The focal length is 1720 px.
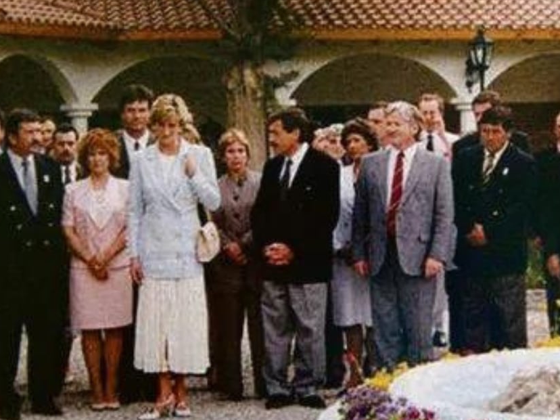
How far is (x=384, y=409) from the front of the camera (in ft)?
24.7

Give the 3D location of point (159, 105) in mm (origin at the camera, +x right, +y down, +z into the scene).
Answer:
(-766, -661, 10945)

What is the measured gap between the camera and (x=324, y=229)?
11278 mm

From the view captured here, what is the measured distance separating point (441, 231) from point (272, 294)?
4.34 feet

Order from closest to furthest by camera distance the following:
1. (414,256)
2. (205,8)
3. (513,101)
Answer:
(414,256), (205,8), (513,101)

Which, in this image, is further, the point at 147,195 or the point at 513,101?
the point at 513,101

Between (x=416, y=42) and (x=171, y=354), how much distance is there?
18029mm

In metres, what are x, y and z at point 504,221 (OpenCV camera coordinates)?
(1.46, 0.07, 11.16)

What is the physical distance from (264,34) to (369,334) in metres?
14.4

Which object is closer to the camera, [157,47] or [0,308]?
[0,308]

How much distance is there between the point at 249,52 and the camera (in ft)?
83.9

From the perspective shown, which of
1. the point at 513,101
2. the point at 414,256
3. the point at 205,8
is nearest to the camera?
the point at 414,256

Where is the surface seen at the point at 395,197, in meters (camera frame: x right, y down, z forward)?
(0.72, -0.08, 10.77)

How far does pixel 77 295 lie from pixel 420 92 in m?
20.9

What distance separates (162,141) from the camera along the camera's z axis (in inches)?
433

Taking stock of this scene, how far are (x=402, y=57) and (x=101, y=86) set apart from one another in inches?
200

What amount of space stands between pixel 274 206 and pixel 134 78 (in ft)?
65.3

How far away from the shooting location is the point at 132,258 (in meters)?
11.1

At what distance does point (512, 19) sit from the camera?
1095 inches

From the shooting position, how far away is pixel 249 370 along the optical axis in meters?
13.4

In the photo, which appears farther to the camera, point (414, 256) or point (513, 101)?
point (513, 101)

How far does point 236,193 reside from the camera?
1177 cm

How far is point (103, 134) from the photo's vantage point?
11370 millimetres
